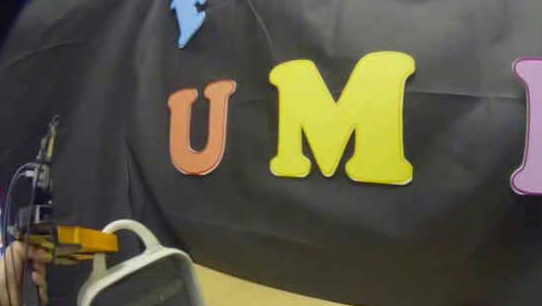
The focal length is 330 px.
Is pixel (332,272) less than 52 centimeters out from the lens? No
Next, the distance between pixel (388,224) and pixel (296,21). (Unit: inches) 24.0 inches
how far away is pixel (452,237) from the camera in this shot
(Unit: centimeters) 58.7 centimeters
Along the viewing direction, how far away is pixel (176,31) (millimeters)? 1107 millimeters
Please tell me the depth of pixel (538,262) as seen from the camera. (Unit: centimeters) 49.2 centimeters
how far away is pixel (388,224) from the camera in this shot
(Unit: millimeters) 654 millimeters
